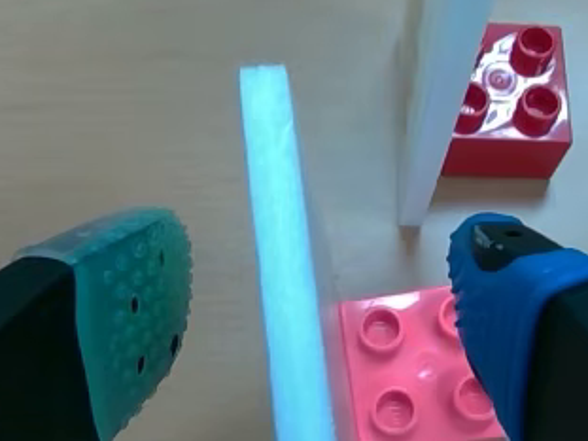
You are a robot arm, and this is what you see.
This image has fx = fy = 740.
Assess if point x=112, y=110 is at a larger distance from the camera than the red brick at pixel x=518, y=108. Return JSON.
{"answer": true}
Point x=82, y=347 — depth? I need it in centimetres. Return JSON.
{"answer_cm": 8.7}
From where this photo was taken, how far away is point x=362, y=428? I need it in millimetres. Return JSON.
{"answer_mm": 153}
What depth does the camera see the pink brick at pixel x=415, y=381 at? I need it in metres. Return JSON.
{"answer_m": 0.154}
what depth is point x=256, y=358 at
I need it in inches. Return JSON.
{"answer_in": 6.8}
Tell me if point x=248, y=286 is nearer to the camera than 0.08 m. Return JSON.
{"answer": false}
